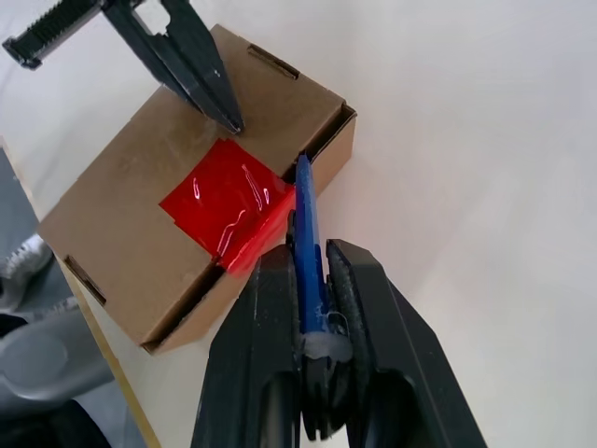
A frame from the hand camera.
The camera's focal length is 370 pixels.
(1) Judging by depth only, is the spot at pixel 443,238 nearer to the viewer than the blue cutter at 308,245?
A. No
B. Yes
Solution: A.
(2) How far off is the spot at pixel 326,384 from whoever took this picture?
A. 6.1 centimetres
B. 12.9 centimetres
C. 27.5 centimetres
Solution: A.
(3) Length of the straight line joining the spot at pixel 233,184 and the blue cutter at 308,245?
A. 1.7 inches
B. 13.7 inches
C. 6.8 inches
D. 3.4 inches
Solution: D.
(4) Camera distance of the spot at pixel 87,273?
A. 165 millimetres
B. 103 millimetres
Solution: A.
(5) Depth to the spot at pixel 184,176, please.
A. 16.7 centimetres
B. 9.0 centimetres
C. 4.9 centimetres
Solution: A.
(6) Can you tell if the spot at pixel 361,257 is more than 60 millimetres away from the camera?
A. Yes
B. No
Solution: A.
